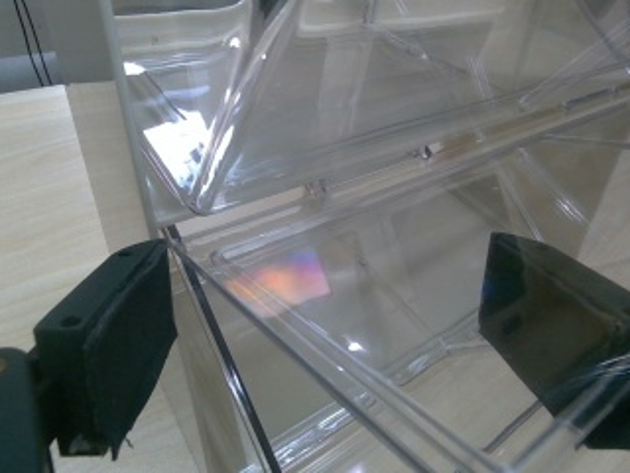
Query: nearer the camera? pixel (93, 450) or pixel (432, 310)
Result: Pixel (93, 450)
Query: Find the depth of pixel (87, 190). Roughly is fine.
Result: Approx. 11 in
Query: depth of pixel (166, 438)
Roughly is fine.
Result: Approx. 7 in
